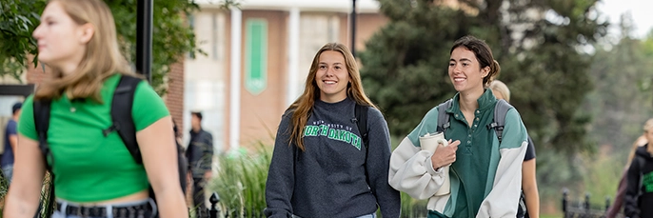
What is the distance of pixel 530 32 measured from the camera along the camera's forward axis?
35088 mm

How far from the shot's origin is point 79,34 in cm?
334

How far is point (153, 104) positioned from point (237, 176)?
5.90 m

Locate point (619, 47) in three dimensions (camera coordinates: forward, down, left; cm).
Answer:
(6451, -390, -1845)

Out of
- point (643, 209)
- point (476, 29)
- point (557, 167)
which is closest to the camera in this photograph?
point (643, 209)

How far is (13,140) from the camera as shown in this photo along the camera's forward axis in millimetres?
13083

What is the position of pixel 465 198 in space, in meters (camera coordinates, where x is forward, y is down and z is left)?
(5.21, 0.46, -0.71)

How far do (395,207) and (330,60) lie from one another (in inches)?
32.9

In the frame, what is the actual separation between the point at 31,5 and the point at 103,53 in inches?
217

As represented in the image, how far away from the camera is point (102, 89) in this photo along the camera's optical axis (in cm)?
332

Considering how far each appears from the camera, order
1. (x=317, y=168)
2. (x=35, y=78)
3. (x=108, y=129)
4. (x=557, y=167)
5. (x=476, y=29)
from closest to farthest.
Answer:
(x=108, y=129)
(x=317, y=168)
(x=35, y=78)
(x=476, y=29)
(x=557, y=167)

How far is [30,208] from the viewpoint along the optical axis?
3518 millimetres

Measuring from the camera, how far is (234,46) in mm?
56620

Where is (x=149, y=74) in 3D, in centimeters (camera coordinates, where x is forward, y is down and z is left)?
(725, -24, 125)

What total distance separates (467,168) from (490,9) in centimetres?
2973

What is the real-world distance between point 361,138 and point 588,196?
10055 mm

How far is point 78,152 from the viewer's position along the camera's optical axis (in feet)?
10.8

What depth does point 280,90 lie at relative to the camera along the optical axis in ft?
191

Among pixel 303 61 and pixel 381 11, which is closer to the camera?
pixel 381 11

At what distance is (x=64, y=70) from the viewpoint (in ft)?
11.2

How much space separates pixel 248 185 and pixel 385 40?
24.6 meters

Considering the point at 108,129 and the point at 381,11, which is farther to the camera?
the point at 381,11

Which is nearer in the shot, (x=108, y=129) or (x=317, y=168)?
(x=108, y=129)
